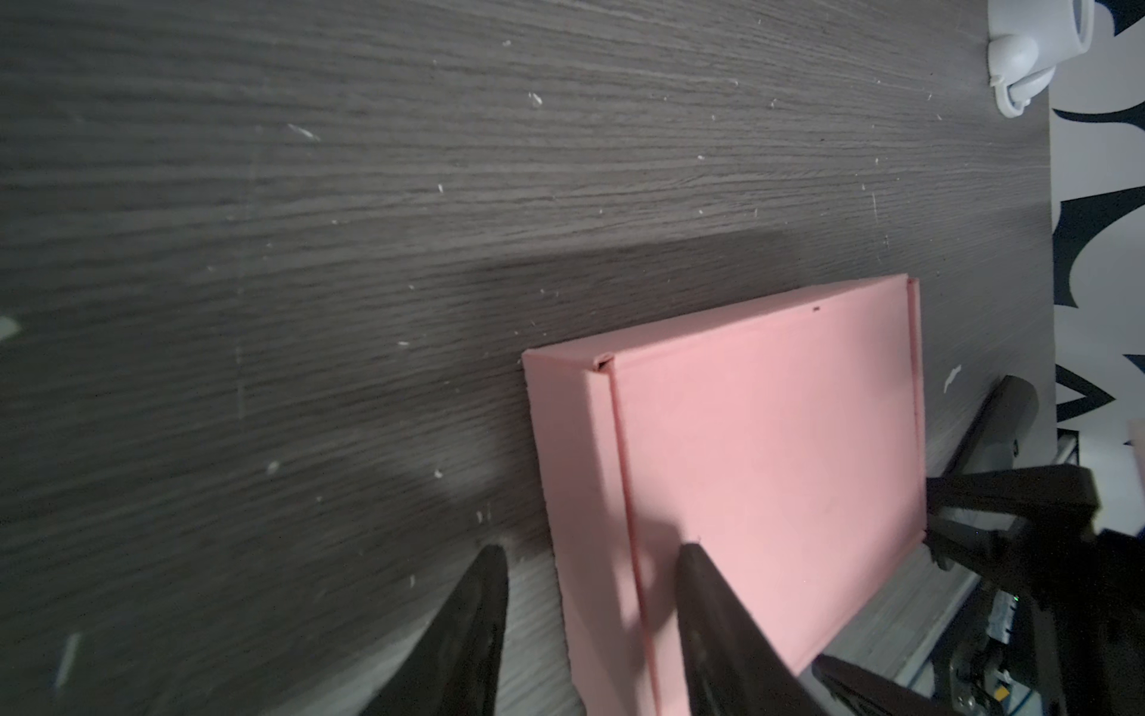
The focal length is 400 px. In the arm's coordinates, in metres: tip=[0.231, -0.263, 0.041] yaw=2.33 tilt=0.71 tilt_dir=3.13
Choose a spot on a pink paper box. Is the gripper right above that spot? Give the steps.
Pink paper box: pixel (729, 428)
Going straight down, the gripper lands at: (584, 573)
Error right in the image: about 0.038 m
Error up in the image: about 0.030 m
Image right, in the arm's axes = (cos(yaw), sin(yaw)) = (cos(2.33), sin(2.33)) = (-0.688, 0.725)
Image up, in the arm's axes = (-sin(yaw), cos(yaw)) = (-0.725, -0.688)
Move = error right * image right + error up * image up = 0.038 * (-0.688, 0.725) + 0.030 * (-0.725, -0.688) = (-0.048, 0.007) m
Target = tip + move = (0.231, -0.263) + (-0.048, 0.007) = (0.183, -0.256) m
Distance to move = sqrt((-0.048)^2 + 0.007^2) = 0.049 m
Lined up (within 0.02 m)? 0.049 >= 0.02, so no
